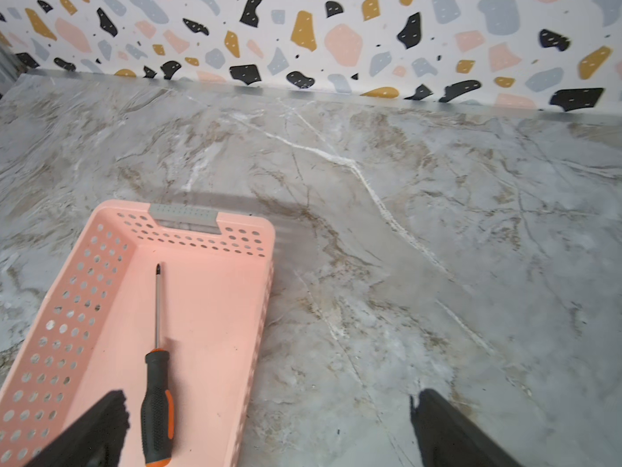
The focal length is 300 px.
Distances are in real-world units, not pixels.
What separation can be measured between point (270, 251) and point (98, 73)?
58.8 centimetres

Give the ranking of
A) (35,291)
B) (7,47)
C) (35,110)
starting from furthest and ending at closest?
(7,47)
(35,110)
(35,291)

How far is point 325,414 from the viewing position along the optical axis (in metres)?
0.29

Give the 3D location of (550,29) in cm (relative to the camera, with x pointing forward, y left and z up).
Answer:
(40.8, -28.8, 23.4)

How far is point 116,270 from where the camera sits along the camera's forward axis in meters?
0.34

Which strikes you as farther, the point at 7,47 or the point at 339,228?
the point at 7,47

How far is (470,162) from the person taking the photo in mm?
429

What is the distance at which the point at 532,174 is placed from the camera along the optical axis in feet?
1.37

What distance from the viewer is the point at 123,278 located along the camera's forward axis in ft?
1.15

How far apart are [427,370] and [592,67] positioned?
427mm

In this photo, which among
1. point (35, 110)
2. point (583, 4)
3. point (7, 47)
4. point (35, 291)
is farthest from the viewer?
point (7, 47)

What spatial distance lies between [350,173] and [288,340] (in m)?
0.23

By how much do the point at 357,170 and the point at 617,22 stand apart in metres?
0.32

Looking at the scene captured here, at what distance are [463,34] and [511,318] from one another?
341mm

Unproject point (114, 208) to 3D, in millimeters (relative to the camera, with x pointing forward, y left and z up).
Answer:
(303, 218, 26)

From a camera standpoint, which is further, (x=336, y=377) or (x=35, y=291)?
(x=35, y=291)

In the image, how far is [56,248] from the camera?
1.216 feet

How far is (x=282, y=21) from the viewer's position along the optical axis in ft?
1.45

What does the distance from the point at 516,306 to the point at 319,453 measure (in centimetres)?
24.8

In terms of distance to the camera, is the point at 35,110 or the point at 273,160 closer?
the point at 273,160

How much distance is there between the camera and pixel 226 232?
1.014 feet

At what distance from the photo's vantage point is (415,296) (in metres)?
0.35

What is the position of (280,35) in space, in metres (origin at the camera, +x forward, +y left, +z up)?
(0.458, 0.050, 0.286)
